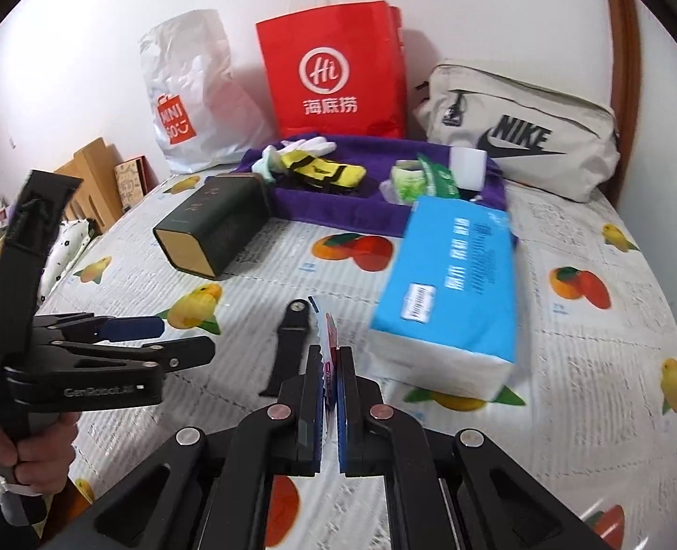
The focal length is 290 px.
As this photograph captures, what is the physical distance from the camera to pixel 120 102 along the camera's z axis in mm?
602

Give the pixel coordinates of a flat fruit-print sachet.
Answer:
[330, 325]

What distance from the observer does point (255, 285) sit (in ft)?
0.897

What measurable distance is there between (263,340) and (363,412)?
16.6cm

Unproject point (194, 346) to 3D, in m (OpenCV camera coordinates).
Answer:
(-0.090, 0.045, 0.163)

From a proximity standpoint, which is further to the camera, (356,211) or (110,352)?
(356,211)

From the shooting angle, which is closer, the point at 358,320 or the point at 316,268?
the point at 358,320

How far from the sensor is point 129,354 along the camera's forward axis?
0.389 ft

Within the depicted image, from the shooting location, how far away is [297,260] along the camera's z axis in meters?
0.294

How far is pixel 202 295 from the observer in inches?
10.71

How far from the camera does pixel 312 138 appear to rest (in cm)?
46.9

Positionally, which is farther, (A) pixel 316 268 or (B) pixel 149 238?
(B) pixel 149 238

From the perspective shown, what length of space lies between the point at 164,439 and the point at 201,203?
23.5cm

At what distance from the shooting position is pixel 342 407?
0.257 feet

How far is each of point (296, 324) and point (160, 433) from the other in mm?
145

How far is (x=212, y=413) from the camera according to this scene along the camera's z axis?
0.180m

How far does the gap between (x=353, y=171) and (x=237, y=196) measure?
154mm

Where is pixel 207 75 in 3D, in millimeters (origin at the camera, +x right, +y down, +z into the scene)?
(-220, -343, 372)
